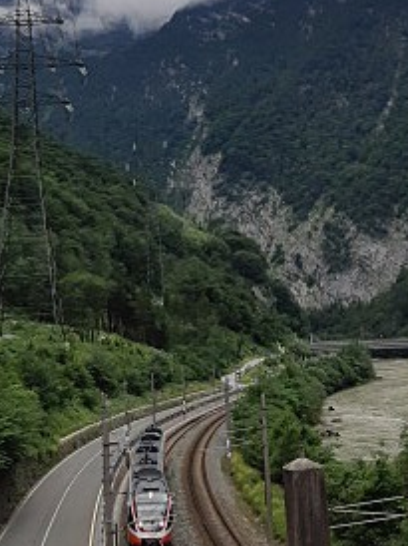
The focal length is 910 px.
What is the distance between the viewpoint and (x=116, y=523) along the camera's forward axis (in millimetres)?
43048

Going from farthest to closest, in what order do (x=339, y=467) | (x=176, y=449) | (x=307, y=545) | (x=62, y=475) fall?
1. (x=176, y=449)
2. (x=62, y=475)
3. (x=339, y=467)
4. (x=307, y=545)

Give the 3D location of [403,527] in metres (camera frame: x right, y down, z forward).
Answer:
(7.14, 8.99, 33.45)

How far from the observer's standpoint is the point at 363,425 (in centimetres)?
8139

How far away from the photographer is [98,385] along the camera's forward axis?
81.0m

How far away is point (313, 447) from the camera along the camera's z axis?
51572 mm

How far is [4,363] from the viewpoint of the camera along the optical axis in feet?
190

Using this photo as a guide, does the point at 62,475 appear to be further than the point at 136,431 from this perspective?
No

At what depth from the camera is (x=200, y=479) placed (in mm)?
54786

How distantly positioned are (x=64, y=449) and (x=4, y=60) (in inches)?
1006

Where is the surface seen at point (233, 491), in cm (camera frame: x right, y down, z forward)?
(171, 1205, 5246)

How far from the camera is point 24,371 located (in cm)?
6249

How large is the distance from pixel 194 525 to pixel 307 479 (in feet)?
127

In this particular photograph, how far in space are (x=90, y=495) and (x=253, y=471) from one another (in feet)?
33.5

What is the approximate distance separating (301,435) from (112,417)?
24.6 m

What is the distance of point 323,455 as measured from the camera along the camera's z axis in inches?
1890

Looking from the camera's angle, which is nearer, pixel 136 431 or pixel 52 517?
pixel 52 517

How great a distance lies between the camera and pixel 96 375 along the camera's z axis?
81.3 metres

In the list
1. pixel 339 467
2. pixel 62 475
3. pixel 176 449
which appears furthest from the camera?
pixel 176 449

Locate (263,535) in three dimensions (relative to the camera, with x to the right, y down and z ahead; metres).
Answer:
(2.72, 11.62, 42.26)

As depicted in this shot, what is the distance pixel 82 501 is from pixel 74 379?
2645 cm

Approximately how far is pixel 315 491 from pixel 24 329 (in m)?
72.3

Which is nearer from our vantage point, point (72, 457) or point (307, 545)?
point (307, 545)
